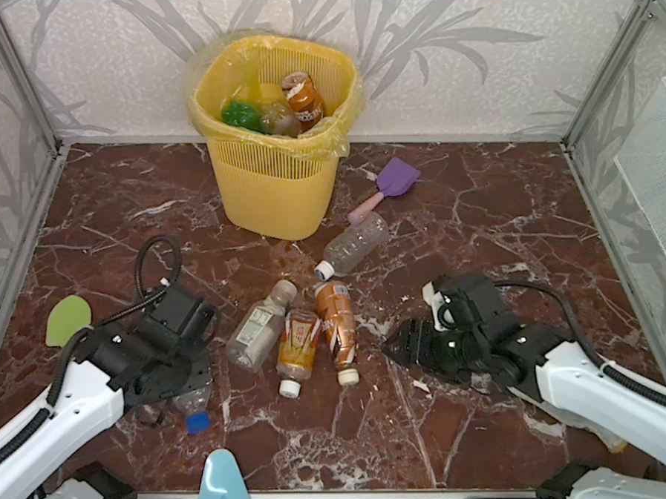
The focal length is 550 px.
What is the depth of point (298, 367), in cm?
85.6
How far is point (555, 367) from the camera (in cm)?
57.9
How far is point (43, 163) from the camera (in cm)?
127.0
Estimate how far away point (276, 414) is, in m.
0.856
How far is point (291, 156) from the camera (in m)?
0.857
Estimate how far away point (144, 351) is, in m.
0.560
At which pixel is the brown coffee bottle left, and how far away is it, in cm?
(334, 303), 92.0 cm
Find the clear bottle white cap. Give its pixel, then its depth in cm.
(356, 246), 99.6 cm
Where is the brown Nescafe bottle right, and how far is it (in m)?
(305, 101), 1.007 m
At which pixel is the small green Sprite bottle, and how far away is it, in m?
(242, 114), 1.002 m
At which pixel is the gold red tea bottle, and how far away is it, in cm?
(298, 337), 88.0 cm
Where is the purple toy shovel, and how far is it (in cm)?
(396, 177), 116.9 cm
